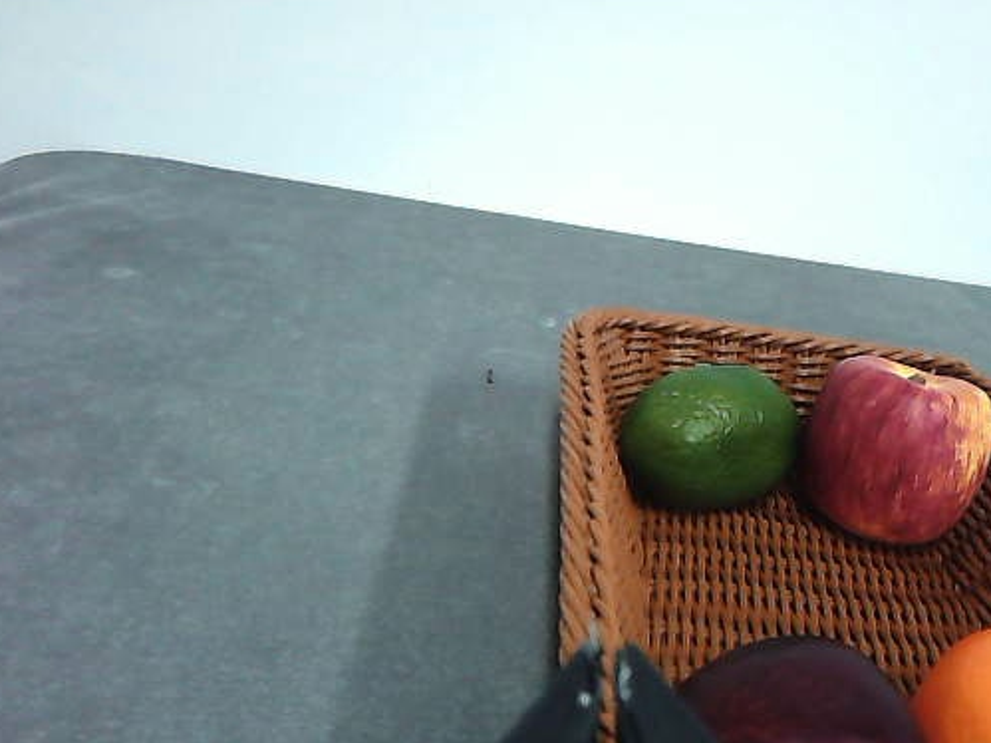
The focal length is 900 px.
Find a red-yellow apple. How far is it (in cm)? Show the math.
Location: (900, 438)
Opposite edges: (807, 429), (981, 476)
Apparent span = sqrt((981 - 807)^2 + (476 - 429)^2) = 180 px
True span: about 6.8 cm
Depth = focal length * true span / apparent span = 900 * 6.8 / 180 = 34.0 cm
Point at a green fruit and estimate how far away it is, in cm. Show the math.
Location: (711, 430)
Opposite edges: (620, 437), (797, 437)
Apparent span = 797 - 620 = 177 px
True span: about 7.2 cm
Depth = focal length * true span / apparent span = 900 * 7.2 / 177 = 36.6 cm
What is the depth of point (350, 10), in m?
0.636
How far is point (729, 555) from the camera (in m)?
0.350
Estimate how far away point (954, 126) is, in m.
0.693
